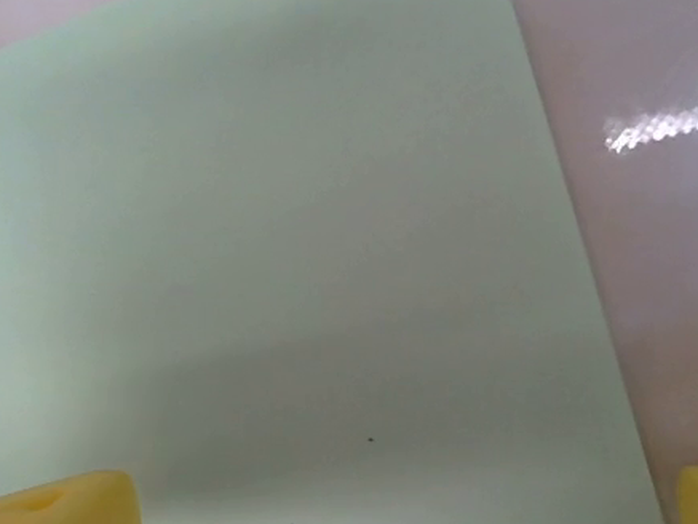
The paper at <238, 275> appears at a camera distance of 9.7cm.
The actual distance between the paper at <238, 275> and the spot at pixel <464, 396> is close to 3.8cm.
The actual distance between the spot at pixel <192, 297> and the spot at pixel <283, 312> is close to 1.5cm.
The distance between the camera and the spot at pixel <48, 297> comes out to 10.4cm.
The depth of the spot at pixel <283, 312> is 9.6cm.
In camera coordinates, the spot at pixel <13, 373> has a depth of 10.8cm.
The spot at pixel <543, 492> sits 9.2cm from the camera.
